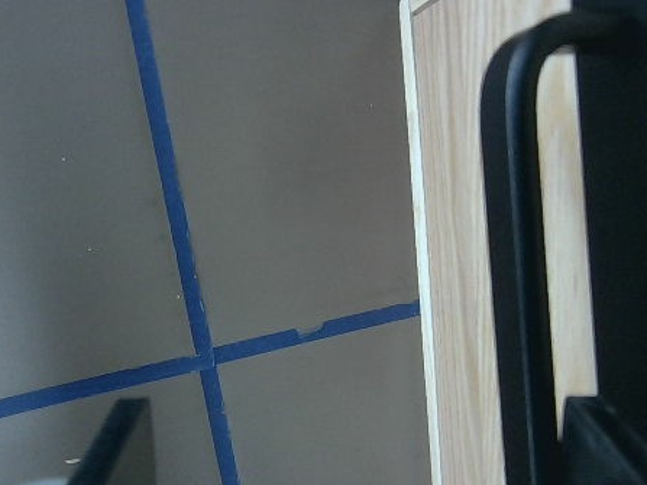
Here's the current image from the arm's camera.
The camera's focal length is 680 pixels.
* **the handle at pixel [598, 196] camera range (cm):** 17.6
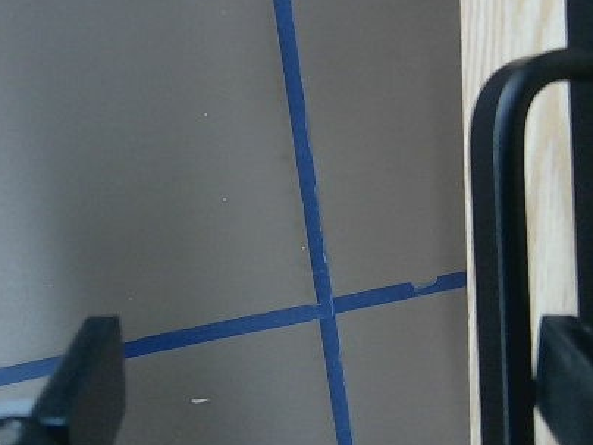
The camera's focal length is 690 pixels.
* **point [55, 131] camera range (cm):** 35.9
